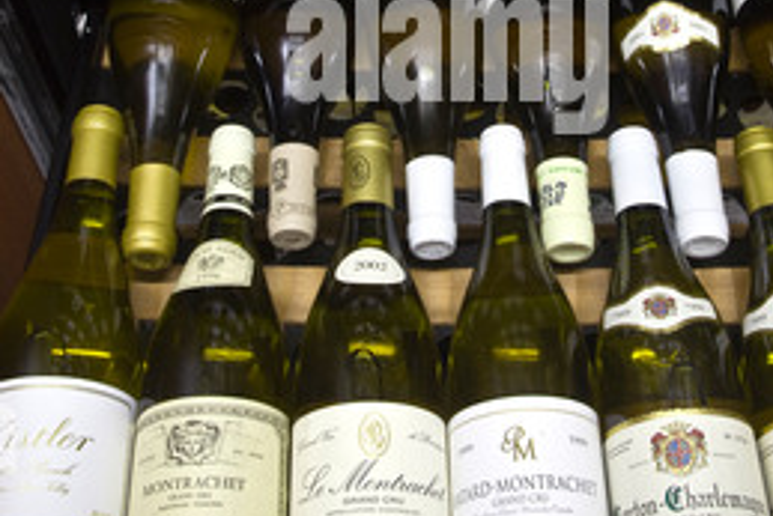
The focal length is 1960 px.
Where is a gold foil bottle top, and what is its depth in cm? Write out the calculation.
Pixel: (150, 216)
Edges: (147, 269), (156, 162)
Apparent span = √((156 − 147)² + (269 − 162)²) = 107 px
Real span ≈ 6.4 cm
Distance from the camera = focal length × real span / apparent span = 1960 × 6.4 / 107 = 117.2 cm
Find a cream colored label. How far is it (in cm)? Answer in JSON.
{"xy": [687, 508], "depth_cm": 101.6}
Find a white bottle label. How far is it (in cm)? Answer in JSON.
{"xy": [368, 499], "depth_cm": 100.5}
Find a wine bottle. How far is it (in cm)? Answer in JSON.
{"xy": [213, 433], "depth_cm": 103.3}
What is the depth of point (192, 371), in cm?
117.3
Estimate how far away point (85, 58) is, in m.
1.303
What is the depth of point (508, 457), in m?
1.020
